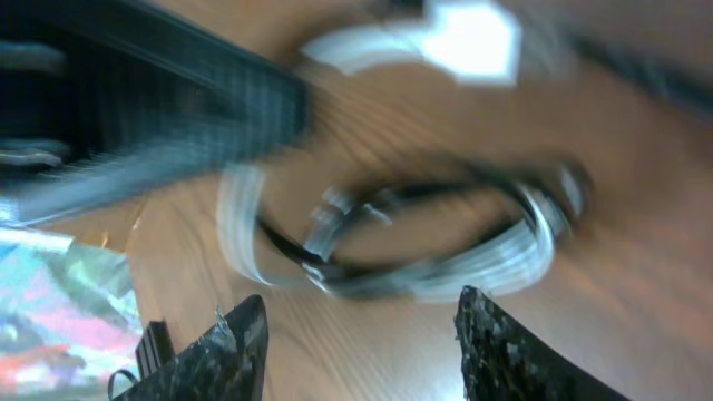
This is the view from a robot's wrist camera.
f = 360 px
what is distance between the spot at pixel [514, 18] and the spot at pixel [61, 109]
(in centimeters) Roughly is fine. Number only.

33

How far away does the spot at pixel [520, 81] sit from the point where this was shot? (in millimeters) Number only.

283

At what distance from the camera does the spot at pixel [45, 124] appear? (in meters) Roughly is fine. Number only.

0.08

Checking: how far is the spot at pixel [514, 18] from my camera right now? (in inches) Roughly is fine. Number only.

12

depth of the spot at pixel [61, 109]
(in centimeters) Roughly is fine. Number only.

9

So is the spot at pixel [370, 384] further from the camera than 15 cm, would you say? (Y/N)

Y

